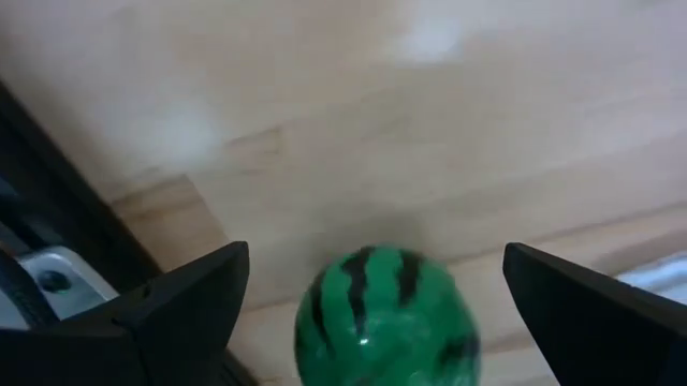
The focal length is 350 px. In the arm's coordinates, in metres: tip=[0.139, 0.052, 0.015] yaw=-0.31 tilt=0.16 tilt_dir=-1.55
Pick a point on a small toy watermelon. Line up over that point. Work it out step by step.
Small toy watermelon: pixel (388, 331)
Going straight down, the gripper lands at: (369, 212)
Error right in the picture ≈ 0.000 m
Error up in the picture ≈ -0.011 m
Picture right, in the arm's axes = (cos(yaw), sin(yaw)) = (cos(-0.31), sin(-0.31)) = (0.952, -0.305)
Picture up, in the arm's axes = (-sin(yaw), cos(yaw)) = (0.305, 0.952)
Move = error right × picture right + error up × picture up = 0.000 × (0.952, -0.305) + (-0.011) × (0.305, 0.952) = (-0.003, -0.010) m
Goal = tip + move = (0.139, 0.052) + (-0.003, -0.010) = (0.136, 0.042) m
Length of the move = √((-0.003)² + (-0.010)²) = 0.010 m
Lined up before moving (within 0.02 m)? 0.010 < 0.02, so yes
